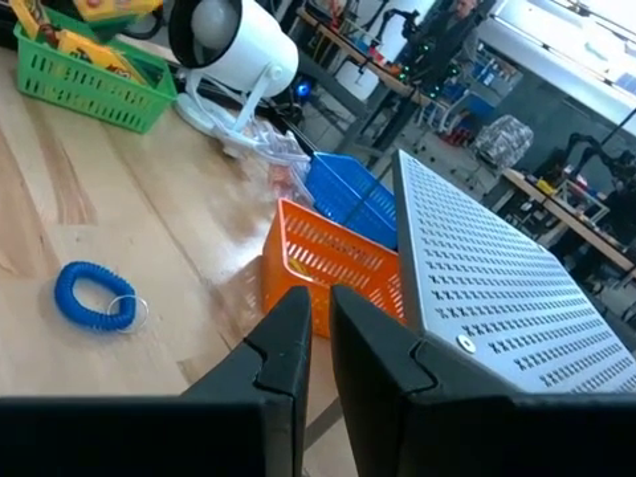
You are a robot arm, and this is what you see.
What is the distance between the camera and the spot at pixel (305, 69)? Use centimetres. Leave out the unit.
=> 353.2
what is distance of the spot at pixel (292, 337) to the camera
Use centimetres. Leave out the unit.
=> 7.6
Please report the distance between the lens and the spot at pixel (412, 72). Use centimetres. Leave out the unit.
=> 356.3
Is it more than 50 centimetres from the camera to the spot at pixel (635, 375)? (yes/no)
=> no
